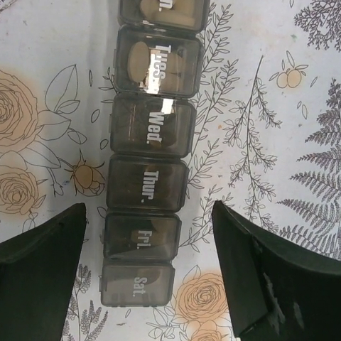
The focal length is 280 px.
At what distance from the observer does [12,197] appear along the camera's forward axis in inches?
5.60

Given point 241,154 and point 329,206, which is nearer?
point 241,154

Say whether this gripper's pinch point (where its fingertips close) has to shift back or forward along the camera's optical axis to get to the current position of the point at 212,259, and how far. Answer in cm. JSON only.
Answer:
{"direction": "forward", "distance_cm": 3.8}

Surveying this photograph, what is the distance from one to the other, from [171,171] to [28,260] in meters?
0.076

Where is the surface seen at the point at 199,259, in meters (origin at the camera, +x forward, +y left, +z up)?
(0.184, -0.019, -0.059)

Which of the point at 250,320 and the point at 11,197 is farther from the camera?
the point at 11,197

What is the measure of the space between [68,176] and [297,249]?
0.114 metres

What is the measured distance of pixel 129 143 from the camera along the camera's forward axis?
130 mm

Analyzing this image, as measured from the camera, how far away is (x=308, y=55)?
0.168m

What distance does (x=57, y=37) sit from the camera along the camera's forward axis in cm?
13.0

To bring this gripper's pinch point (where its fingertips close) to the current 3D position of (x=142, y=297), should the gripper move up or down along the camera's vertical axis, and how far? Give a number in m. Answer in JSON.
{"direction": "down", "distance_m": 0.050}

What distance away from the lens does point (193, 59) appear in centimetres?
12.9

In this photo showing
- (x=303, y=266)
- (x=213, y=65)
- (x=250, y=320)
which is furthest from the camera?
(x=213, y=65)

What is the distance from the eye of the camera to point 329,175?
0.640 ft

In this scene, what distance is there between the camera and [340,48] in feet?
0.568

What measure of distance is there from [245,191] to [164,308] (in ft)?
0.314

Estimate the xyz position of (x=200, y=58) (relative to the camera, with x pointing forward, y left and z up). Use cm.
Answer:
(13.0, -1.3, 5.2)

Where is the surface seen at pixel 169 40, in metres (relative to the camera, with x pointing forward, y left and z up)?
(0.125, 0.000, 0.058)

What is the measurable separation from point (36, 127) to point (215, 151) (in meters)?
0.099

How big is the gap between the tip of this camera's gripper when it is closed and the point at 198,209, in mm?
39

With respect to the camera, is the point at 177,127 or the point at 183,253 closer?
the point at 177,127

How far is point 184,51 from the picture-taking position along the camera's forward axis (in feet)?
0.416

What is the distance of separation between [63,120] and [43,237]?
6.9cm

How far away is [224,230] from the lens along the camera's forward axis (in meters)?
0.127

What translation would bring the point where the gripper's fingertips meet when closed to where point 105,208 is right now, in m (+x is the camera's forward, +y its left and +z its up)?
(0.010, 0.026, -0.001)

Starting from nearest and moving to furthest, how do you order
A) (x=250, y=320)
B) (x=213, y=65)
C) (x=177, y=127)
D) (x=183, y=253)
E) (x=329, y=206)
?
(x=250, y=320) → (x=177, y=127) → (x=213, y=65) → (x=183, y=253) → (x=329, y=206)
